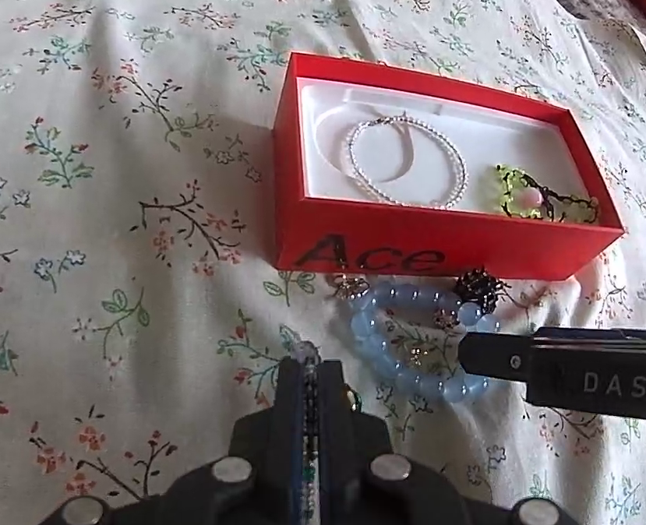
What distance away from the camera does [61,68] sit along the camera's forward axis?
0.241m

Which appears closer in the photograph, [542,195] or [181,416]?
[181,416]

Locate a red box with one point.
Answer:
(439, 246)

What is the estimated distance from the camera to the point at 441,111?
254 millimetres

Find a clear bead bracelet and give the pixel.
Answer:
[404,163]

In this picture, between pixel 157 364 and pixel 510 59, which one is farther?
pixel 510 59

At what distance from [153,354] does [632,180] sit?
1.360 feet

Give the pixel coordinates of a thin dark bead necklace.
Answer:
[307,434]

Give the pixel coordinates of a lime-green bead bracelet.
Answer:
(544, 198)

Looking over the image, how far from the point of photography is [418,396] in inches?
8.40

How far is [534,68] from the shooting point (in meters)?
0.434

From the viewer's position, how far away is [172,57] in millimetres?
274

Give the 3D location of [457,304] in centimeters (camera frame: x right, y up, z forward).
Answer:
(6.5, -2.0, 22.6)

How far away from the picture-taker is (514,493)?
18.0cm

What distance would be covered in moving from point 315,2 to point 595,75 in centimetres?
34.4

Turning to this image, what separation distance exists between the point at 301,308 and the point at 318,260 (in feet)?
0.076

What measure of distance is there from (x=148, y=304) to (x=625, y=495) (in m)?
0.263

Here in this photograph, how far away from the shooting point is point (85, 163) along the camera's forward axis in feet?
0.714

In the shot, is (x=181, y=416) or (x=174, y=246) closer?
(x=181, y=416)

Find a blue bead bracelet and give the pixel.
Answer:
[408,336]

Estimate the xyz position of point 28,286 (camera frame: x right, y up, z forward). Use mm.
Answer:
(-126, -11, 178)

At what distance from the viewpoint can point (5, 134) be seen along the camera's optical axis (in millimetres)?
209
